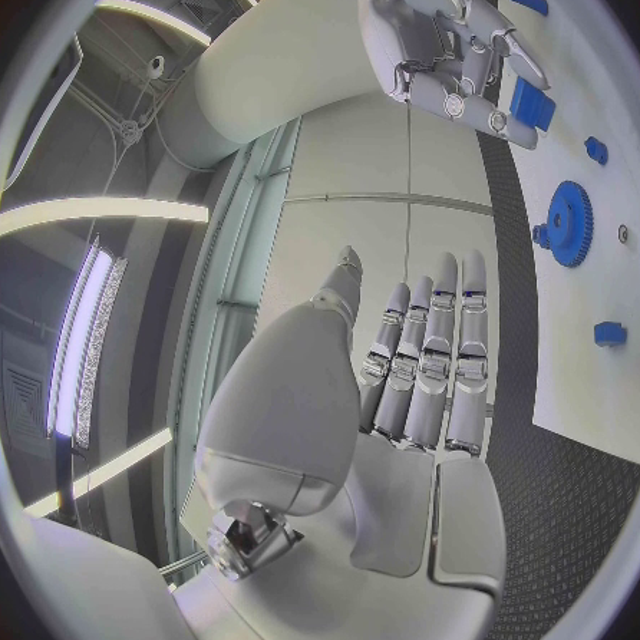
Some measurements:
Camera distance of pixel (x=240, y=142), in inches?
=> 57.1 in
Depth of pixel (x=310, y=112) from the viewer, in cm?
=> 134.0 cm
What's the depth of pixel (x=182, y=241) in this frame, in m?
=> 1.668 m
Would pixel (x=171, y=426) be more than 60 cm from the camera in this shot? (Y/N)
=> Y
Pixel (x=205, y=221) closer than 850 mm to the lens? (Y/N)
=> N
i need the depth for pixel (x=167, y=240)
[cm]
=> 159.1 cm
